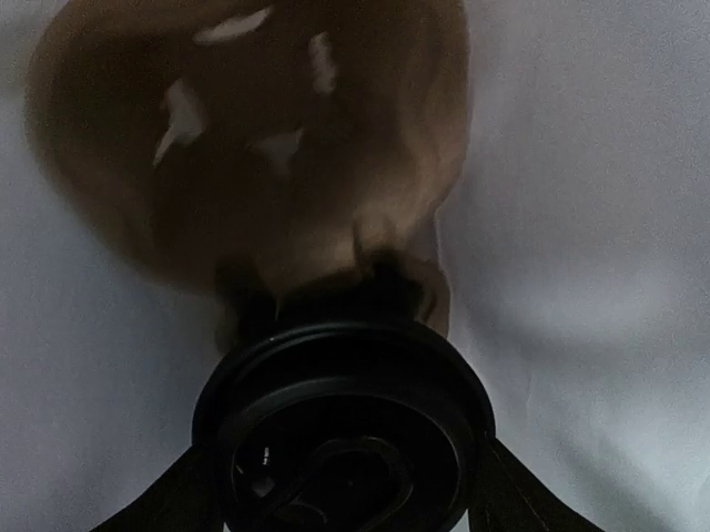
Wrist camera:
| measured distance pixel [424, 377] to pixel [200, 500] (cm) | 6.1 |
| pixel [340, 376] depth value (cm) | 7.2 |
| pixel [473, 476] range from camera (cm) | 8.1 |
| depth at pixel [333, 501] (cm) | 7.6 |
